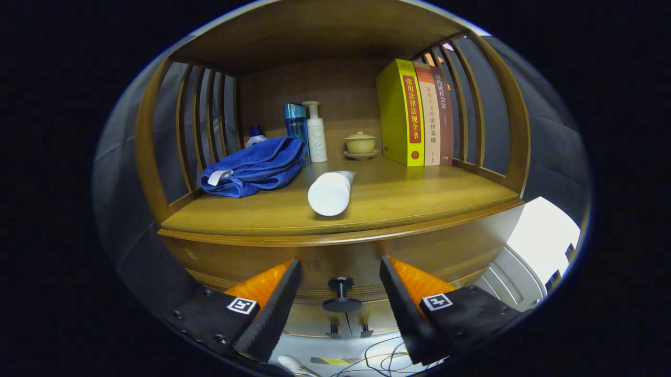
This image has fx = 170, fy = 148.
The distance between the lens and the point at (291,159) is twenty-six centimetres.
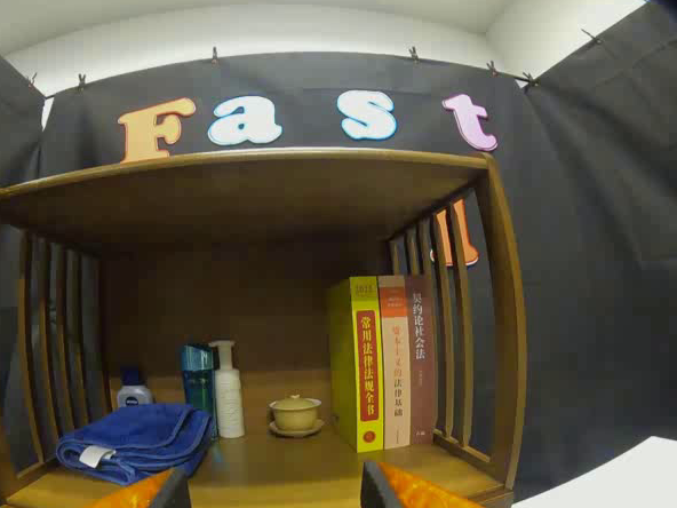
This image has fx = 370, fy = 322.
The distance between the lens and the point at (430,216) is fifty-six centimetres.
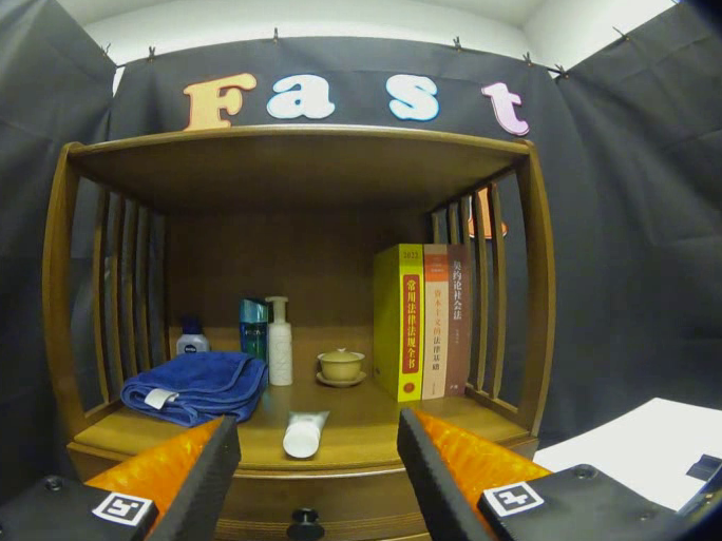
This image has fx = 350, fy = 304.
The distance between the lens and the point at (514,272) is seventy-eight centimetres.
